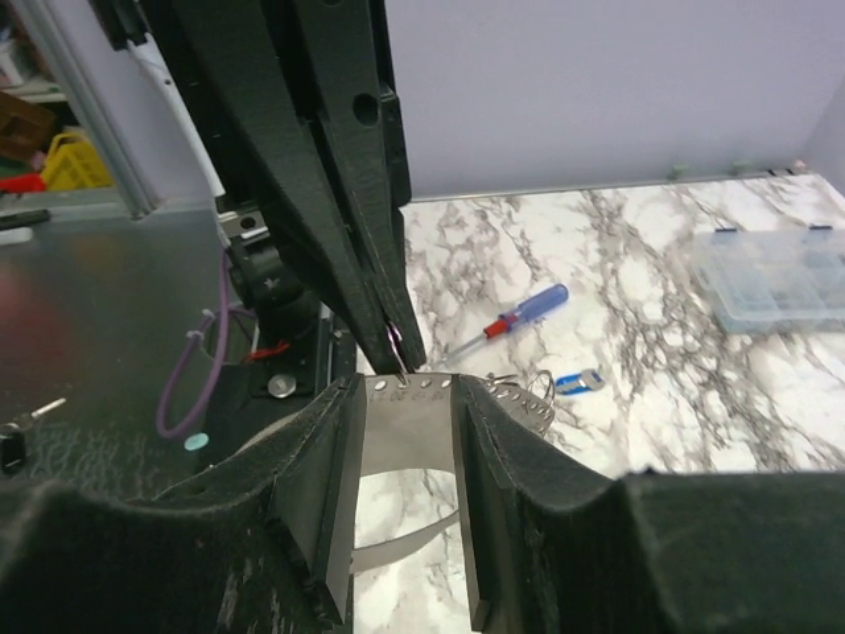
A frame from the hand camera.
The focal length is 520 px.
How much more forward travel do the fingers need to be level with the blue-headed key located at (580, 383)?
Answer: About 22.1 centimeters along the axis.
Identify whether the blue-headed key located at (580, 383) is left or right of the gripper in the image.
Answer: That's right.
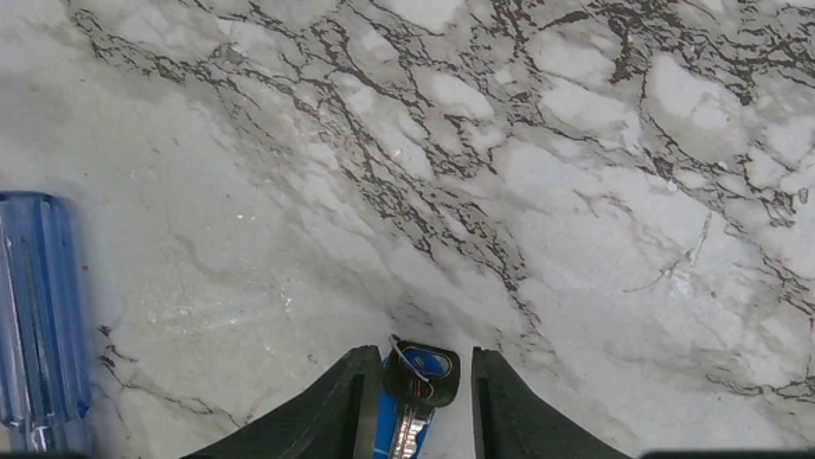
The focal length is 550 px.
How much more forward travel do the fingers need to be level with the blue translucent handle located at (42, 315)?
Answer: About 1.4 centimeters along the axis.
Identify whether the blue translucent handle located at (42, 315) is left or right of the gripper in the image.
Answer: That's left.
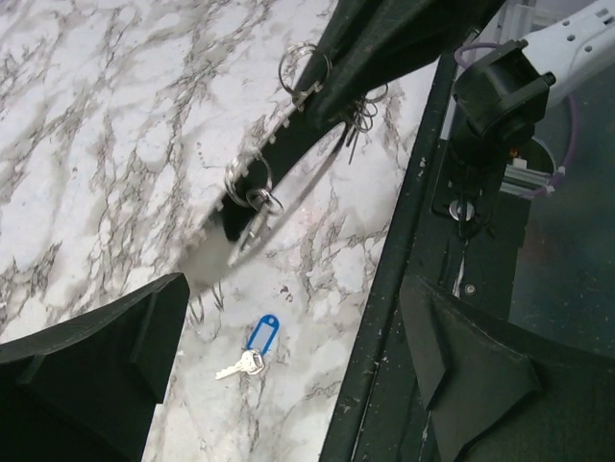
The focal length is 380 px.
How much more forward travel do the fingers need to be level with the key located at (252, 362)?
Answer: About 7.5 centimeters along the axis.
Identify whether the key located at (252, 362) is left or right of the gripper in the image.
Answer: That's left.
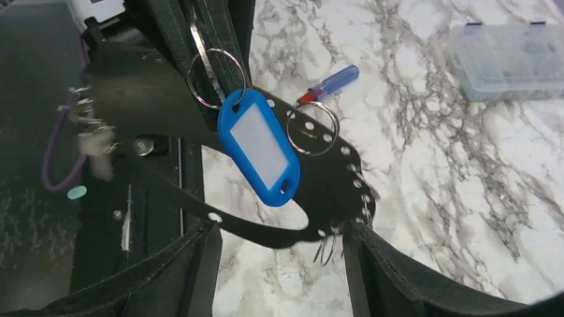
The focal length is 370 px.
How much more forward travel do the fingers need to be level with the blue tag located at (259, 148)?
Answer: About 0.7 centimeters along the axis.
